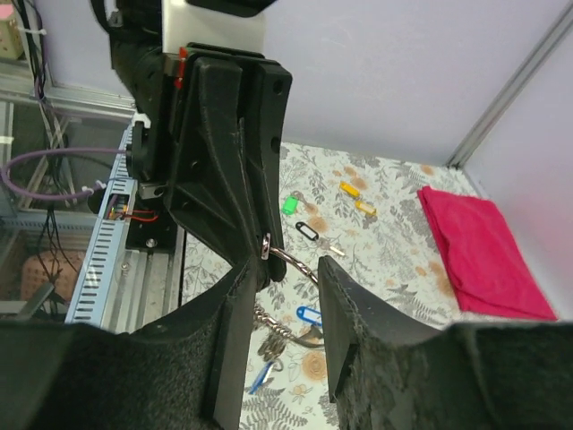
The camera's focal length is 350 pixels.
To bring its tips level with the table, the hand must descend 33.6cm.
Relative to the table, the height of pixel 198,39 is 37.5cm.
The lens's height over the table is 45.3cm.
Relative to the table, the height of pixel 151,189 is 28.9cm.
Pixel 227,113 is 35.4cm above the table.
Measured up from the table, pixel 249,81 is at 36.2cm.
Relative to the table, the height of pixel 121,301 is 0.0cm.
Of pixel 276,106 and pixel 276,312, pixel 276,312 is lower.
